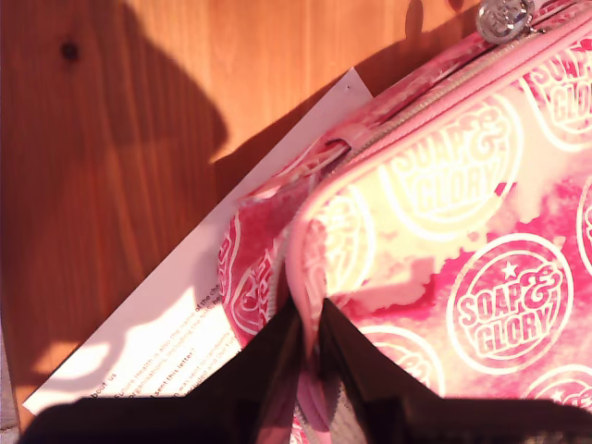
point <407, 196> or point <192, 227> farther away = point <192, 227>
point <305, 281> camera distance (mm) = 111
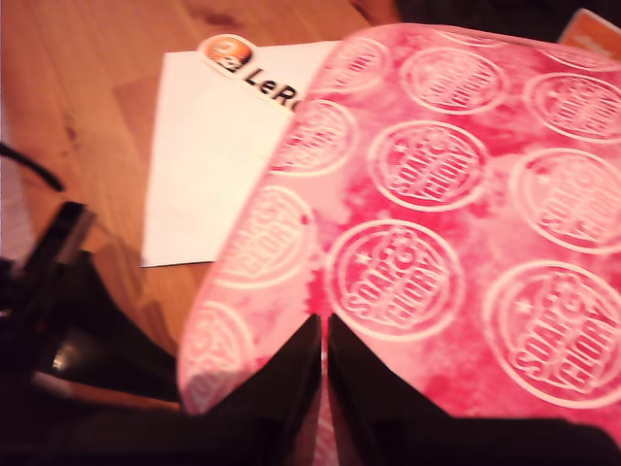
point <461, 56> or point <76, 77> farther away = point <76, 77>
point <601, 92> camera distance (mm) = 223
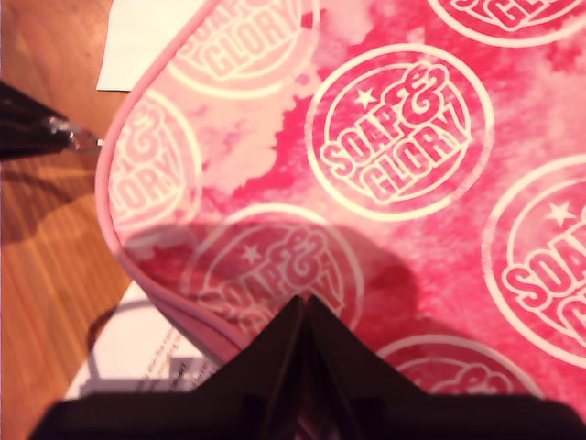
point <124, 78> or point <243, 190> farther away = point <124, 78>
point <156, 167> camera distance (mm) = 153
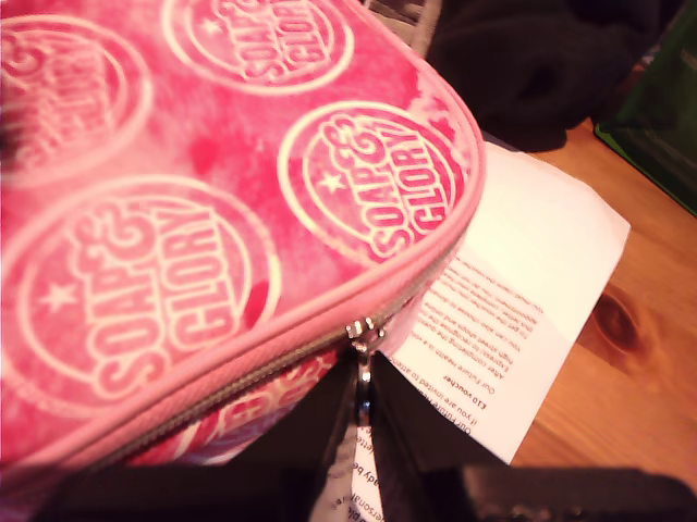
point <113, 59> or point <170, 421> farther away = point <113, 59>
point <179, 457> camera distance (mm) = 103
